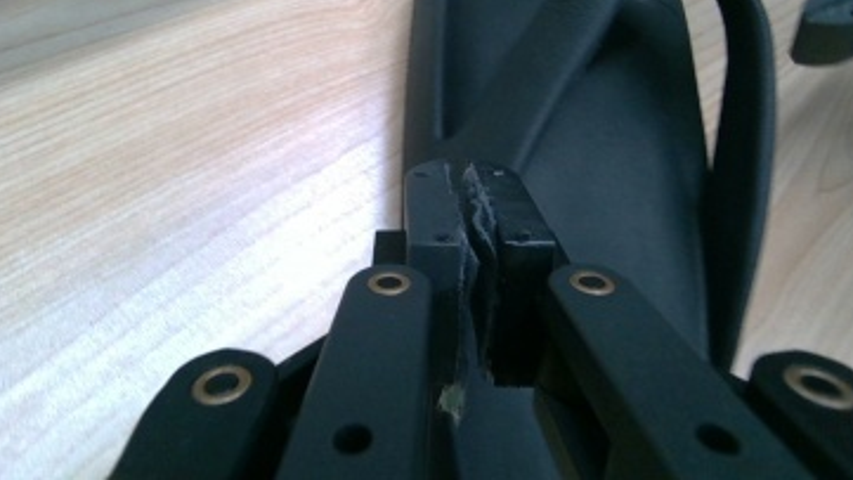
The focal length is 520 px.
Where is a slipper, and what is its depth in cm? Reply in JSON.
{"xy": [554, 93], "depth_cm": 14.3}
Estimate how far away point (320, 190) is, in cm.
16.8
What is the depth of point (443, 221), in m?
0.085
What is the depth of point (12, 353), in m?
0.131
